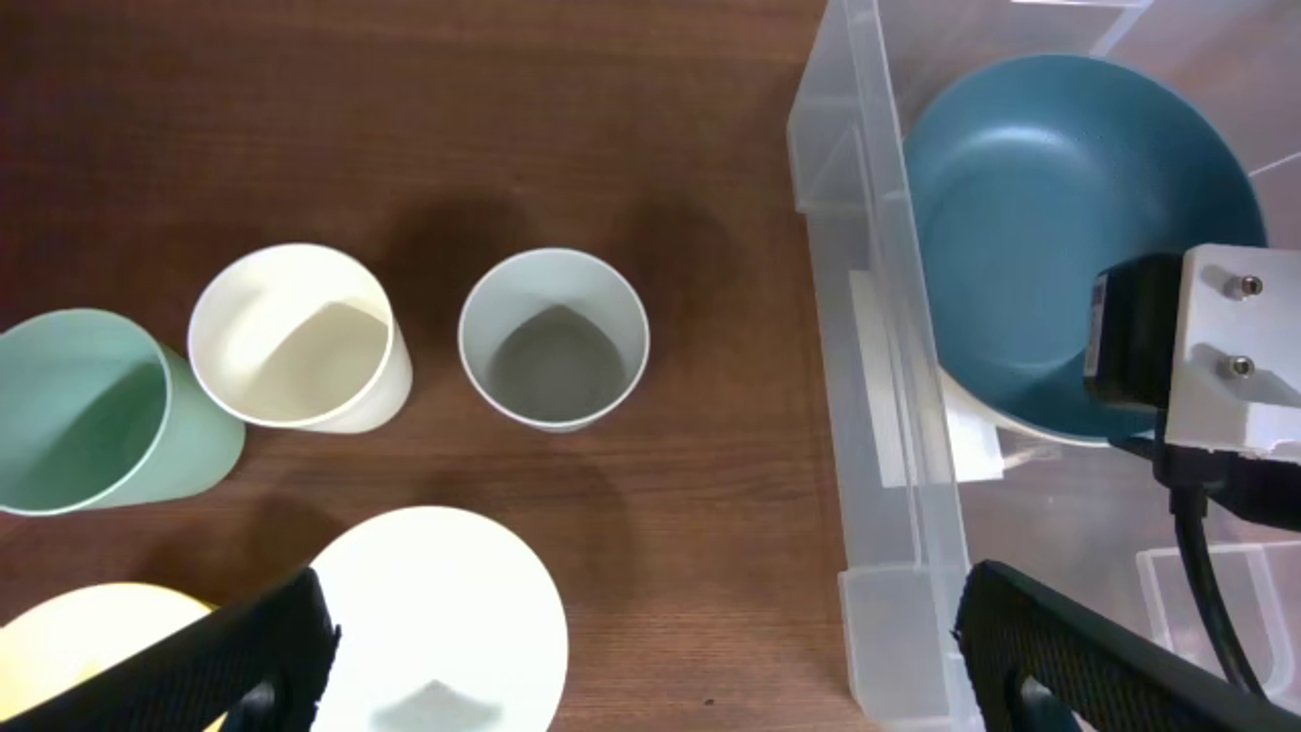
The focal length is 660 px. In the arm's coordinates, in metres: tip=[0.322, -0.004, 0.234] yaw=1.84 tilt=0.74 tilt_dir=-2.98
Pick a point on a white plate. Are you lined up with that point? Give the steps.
White plate: at (436, 582)
Going straight down, the gripper lands at: (602, 569)
Offset right in the picture ≈ -0.078 m
Offset up in the picture ≈ -0.007 m
Picture right, in the arm's axes = (cos(yaw), sin(yaw)) = (cos(1.84), sin(1.84)) = (-0.266, 0.964)
Picture up, in the arm's axes = (-sin(yaw), cos(yaw)) = (-0.964, -0.266)
Move = offset right × picture right + offset up × picture up = -0.078 × (-0.266, 0.964) + (-0.007) × (-0.964, -0.266) = (0.027, -0.073) m
New position = tip + move = (0.322, -0.004) + (0.027, -0.073) = (0.349, -0.077) m
Distance to move = √(0.027² + (-0.073)²) = 0.078 m
Lined up (within 0.02 m)? 0.078 ≥ 0.02, so no
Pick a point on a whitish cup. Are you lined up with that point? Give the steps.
Whitish cup: at (299, 358)
Going straight down, the gripper lands at: (602, 569)
Offset right in the picture ≈ -0.152 m
Offset up in the picture ≈ 0.099 m
Picture right, in the arm's axes = (cos(yaw), sin(yaw)) = (cos(1.84), sin(1.84)) = (-0.266, 0.964)
Picture up, in the arm's axes = (-sin(yaw), cos(yaw)) = (-0.964, -0.266)
Move = offset right × picture right + offset up × picture up = -0.152 × (-0.266, 0.964) + 0.099 × (-0.964, -0.266) = (-0.055, -0.173) m
New position = tip + move = (0.322, -0.004) + (-0.055, -0.173) = (0.267, -0.177) m
Distance to move = √((-0.055)² + (-0.173)²) = 0.182 m
Lined up (within 0.02 m)? 0.182 ≥ 0.02, so no
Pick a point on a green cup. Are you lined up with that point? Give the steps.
Green cup: at (118, 438)
Going straight down, the gripper lands at: (602, 569)
Offset right in the picture ≈ -0.231 m
Offset up in the picture ≈ 0.058 m
Picture right, in the arm's axes = (cos(yaw), sin(yaw)) = (cos(1.84), sin(1.84)) = (-0.266, 0.964)
Picture up, in the arm's axes = (-sin(yaw), cos(yaw)) = (-0.964, -0.266)
Move = offset right × picture right + offset up × picture up = -0.231 × (-0.266, 0.964) + 0.058 × (-0.964, -0.266) = (0.006, -0.238) m
New position = tip + move = (0.322, -0.004) + (0.006, -0.238) = (0.328, -0.242) m
Distance to move = √(0.006² + (-0.238)²) = 0.238 m
Lined up (within 0.02 m)? 0.238 ≥ 0.02, so no
